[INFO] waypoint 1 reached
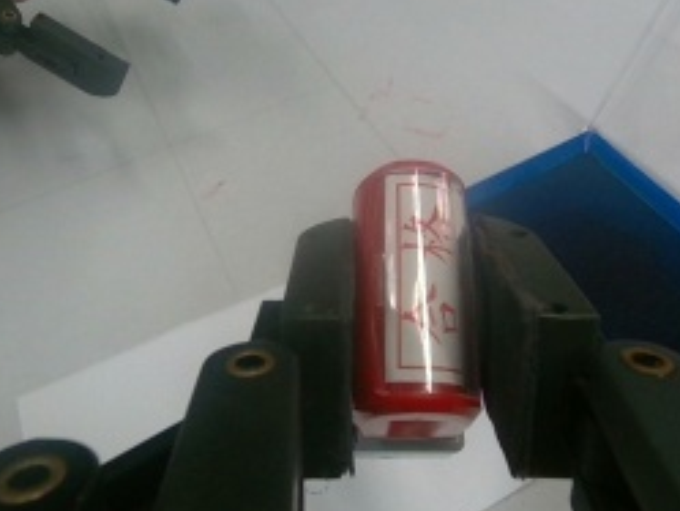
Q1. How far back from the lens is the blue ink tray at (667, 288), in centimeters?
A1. It's roughly 20.1 centimeters from the lens.

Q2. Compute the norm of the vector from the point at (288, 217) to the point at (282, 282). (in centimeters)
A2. My estimate is 3.5 centimeters.

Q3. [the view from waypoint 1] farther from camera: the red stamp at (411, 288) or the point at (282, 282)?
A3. The point at (282, 282) is farther.

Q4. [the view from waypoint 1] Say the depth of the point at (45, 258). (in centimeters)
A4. About 25.8 centimeters.

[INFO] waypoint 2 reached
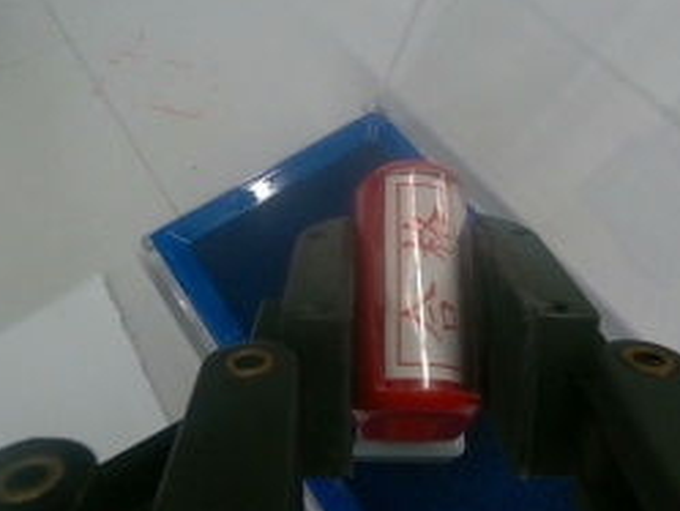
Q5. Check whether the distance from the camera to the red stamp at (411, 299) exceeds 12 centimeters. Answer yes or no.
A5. No

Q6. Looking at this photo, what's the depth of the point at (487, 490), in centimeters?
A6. Somewhere near 14.1 centimeters.

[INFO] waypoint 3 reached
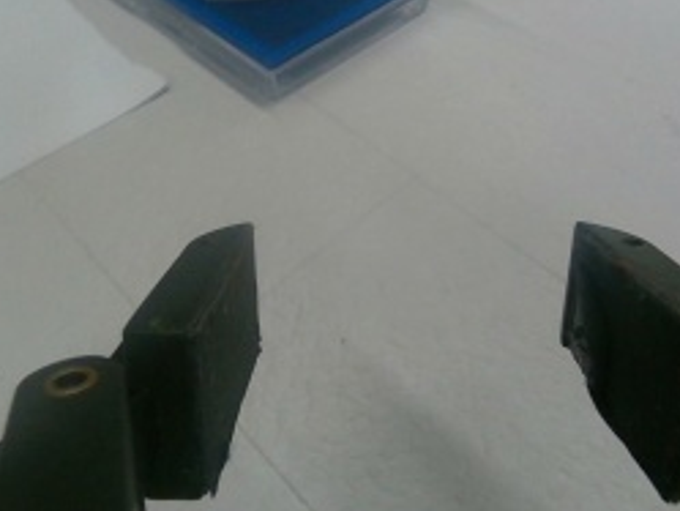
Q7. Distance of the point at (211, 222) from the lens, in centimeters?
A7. It's about 18.4 centimeters away.

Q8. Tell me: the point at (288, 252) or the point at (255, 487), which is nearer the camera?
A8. the point at (255, 487)

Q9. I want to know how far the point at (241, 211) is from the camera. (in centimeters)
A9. The point at (241, 211) sits about 18.6 centimeters away.

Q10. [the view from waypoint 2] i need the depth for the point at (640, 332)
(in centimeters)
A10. Around 17.4 centimeters.

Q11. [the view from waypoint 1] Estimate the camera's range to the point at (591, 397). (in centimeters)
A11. I'd say 7.0 centimeters.

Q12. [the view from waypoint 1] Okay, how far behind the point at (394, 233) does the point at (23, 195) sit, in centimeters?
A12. The point at (23, 195) is farther by 18.9 centimeters.

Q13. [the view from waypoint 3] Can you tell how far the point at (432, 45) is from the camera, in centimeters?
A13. Approximately 23.4 centimeters.

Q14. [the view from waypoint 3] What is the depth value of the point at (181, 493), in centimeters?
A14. The point at (181, 493) sits about 7.6 centimeters away.

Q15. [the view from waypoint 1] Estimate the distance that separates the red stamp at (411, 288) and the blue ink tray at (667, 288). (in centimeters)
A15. It comes to 15.3 centimeters.

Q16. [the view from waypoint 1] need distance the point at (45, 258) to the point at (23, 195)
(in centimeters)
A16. Just about 4.4 centimeters.

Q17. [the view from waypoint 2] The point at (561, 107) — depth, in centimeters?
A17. The depth is 21.2 centimeters.

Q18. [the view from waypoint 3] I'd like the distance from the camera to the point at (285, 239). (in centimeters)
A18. Around 18.0 centimeters.

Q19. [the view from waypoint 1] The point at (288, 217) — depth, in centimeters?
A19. The point at (288, 217) sits about 25.9 centimeters away.

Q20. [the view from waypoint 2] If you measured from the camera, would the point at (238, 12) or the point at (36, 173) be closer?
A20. The point at (36, 173), by the look of it.

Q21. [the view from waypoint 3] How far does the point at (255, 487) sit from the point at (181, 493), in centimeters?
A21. Close to 6.9 centimeters.

